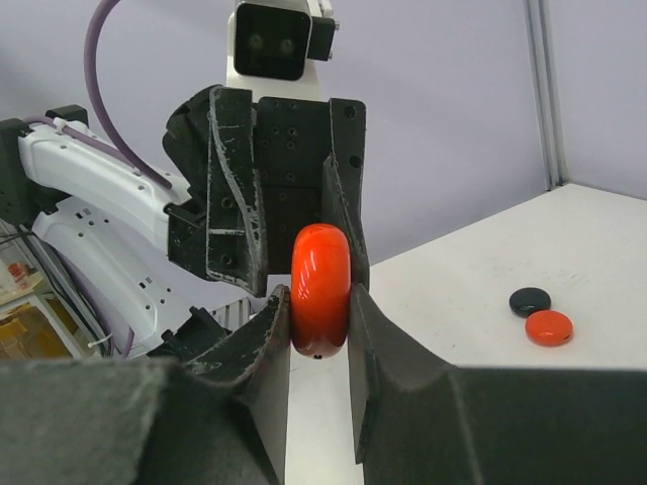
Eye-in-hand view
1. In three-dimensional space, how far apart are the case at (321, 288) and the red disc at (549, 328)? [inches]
Best guess: 16.6in.
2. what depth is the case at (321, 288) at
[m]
The camera is 0.123m from the case at (321, 288).
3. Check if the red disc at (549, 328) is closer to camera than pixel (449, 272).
Yep
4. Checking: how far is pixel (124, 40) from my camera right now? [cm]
Looks like 62.4cm.
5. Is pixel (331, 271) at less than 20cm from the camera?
Yep
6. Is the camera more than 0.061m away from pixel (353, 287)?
Yep
